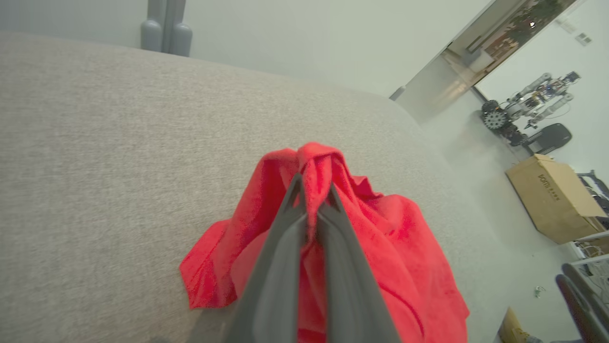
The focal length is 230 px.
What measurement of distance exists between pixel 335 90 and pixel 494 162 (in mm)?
2396

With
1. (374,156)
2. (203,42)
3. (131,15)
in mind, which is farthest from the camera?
(203,42)

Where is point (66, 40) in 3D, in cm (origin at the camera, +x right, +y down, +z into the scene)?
(-23.8, -12.4, 21.9)

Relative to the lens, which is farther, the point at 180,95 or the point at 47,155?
the point at 180,95

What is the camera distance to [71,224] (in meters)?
0.14

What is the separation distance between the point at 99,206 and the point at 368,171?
0.29m

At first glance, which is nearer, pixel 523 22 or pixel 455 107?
pixel 455 107

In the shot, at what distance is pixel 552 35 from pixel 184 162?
447.0 cm

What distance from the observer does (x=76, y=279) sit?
0.414ft

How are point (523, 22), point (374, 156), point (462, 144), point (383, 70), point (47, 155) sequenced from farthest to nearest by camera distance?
point (523, 22), point (462, 144), point (383, 70), point (374, 156), point (47, 155)

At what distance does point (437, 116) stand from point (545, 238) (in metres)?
1.27

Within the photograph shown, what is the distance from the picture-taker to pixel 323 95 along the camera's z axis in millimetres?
408

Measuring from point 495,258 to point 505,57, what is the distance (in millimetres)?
4248

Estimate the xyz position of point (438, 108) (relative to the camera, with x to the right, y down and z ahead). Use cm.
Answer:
(134.8, -55.3, 230.1)

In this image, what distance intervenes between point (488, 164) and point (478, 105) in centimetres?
161.5

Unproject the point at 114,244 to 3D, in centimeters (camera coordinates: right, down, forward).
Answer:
(-12.1, 5.1, 14.4)

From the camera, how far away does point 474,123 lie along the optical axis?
8.470 ft

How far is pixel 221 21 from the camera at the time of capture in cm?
54.7

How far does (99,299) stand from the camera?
4.99 inches

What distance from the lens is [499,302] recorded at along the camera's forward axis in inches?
13.89

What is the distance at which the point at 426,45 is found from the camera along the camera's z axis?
2.969 feet

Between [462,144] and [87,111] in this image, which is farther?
[462,144]

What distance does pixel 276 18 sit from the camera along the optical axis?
59.1cm
